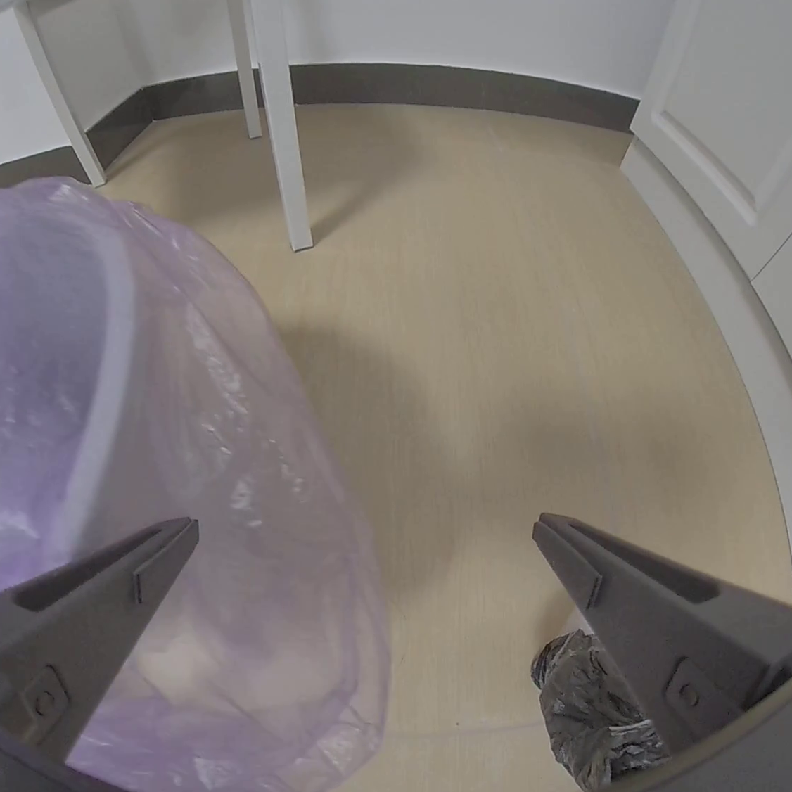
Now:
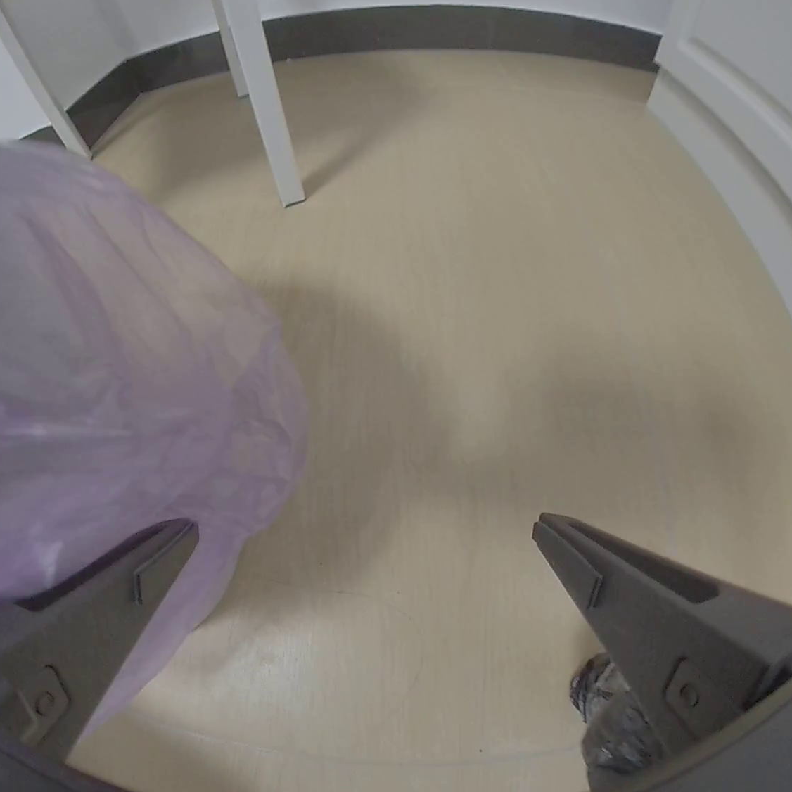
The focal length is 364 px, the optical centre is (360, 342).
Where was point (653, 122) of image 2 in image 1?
[624, 185]
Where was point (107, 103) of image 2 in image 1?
[121, 127]
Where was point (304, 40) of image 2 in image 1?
[314, 88]
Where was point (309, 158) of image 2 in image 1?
[317, 206]
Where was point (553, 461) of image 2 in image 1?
[517, 481]
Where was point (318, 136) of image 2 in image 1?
[325, 186]
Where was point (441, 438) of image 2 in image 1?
[425, 460]
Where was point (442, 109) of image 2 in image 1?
[436, 167]
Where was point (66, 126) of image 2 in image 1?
[85, 148]
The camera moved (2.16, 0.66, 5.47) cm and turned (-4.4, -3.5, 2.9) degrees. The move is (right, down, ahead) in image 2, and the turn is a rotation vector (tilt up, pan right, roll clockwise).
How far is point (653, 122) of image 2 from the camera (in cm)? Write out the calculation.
Same point in image 1: (624, 185)
Lens distortion: too large to triangulate
Depth by eye ≈ 45.1 cm
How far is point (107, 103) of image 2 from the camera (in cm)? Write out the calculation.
Same point in image 1: (121, 127)
Lens distortion: too large to triangulate
Depth by eye ≈ 58.7 cm
